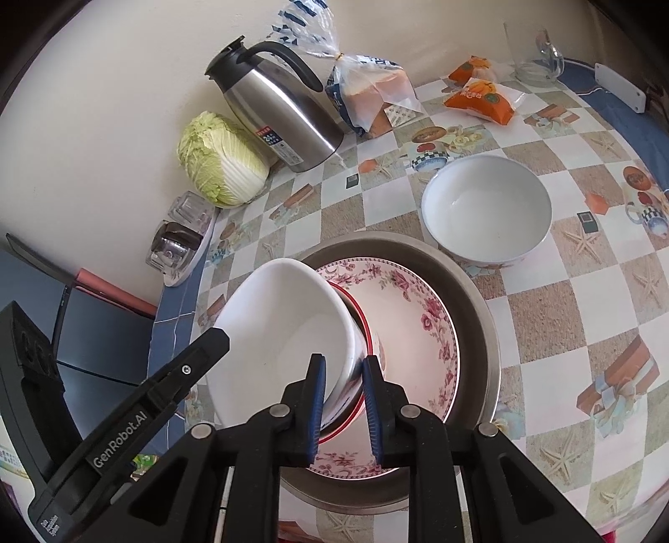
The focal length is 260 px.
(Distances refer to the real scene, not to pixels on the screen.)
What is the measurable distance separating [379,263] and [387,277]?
13 mm

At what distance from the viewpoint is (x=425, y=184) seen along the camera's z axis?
0.918 ft

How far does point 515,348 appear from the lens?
174mm

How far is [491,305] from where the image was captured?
7.81 inches

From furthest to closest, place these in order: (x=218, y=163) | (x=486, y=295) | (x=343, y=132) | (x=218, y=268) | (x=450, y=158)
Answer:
(x=218, y=268)
(x=343, y=132)
(x=218, y=163)
(x=450, y=158)
(x=486, y=295)

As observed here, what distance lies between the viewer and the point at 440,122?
0.302 metres

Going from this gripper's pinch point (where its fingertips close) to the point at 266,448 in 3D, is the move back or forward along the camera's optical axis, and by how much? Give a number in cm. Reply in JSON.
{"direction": "back", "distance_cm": 7.0}

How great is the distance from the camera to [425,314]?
18.7 cm

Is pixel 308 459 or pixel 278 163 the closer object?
pixel 308 459

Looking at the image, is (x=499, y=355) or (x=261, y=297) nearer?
(x=499, y=355)

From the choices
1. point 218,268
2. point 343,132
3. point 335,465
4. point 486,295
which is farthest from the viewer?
point 218,268

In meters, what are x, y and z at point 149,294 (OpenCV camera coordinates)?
(-1.133, 0.000, 1.234)

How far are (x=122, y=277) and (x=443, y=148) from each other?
5.027 feet

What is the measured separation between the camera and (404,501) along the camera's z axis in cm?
12.5

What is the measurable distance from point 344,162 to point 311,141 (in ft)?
0.244

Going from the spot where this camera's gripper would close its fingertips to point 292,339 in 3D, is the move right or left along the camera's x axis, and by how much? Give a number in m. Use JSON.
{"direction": "left", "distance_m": 0.034}

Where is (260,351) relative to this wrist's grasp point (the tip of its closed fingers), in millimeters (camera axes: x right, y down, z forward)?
(-58, 4, 48)

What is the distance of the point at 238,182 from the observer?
1.409 ft

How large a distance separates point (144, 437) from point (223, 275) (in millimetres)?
422

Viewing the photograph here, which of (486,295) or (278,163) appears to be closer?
(486,295)

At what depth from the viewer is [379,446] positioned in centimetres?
6.8

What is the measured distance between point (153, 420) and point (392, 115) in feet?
1.441

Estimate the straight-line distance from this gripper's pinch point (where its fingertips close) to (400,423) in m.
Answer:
0.060

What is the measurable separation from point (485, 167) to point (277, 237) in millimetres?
314

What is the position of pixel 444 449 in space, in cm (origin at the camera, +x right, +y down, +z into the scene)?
(2.9, 4.3, 5.7)

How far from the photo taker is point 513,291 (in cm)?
19.0

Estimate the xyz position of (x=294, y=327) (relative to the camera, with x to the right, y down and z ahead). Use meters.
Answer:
(-0.031, 0.023, 0.175)
